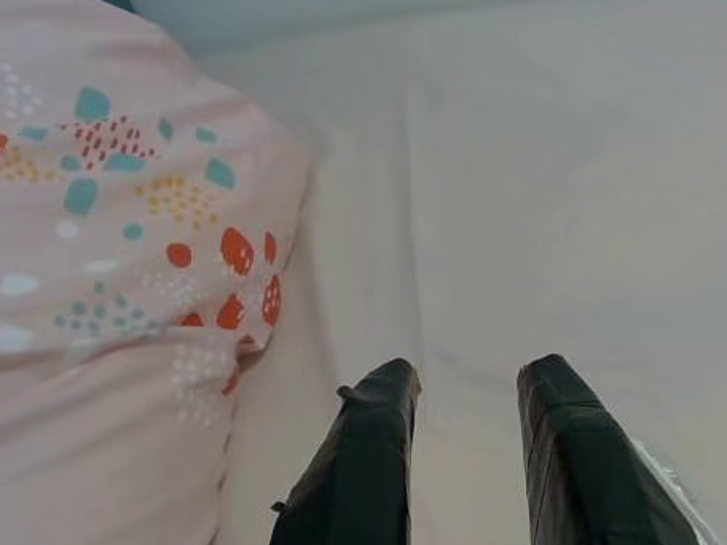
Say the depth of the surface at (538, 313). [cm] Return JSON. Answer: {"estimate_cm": 45.7}
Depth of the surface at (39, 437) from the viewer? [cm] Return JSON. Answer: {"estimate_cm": 31.4}
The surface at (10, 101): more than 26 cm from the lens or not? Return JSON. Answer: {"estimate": true}
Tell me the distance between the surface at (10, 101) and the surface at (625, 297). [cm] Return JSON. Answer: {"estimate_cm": 44.2}
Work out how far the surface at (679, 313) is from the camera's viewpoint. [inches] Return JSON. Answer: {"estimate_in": 16.7}
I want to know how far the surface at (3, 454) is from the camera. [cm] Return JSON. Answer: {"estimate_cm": 30.3}
